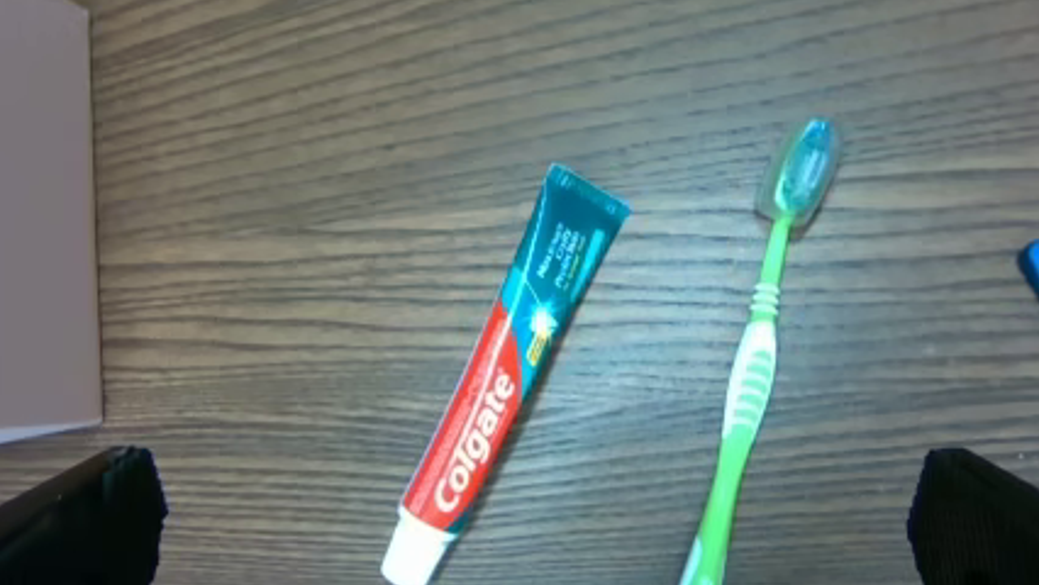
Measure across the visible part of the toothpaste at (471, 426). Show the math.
Real size ≈ 14.6 cm
Edge pixels: (392, 584), (592, 185)
Size in the image = √((592 - 392)² + (584 - 185)²) = 446 px
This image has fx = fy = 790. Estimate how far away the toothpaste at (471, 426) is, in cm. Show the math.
Distance from the camera = focal length · real size / size in the image = 790 · 14.6 / 446 = 25.9 cm
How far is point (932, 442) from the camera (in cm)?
24.1
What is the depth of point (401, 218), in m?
0.299
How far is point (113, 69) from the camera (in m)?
0.348
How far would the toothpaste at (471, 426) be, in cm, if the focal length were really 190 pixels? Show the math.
Distance from the camera = focal length · real size / size in the image = 190 · 14.6 / 446 = 6.2 cm
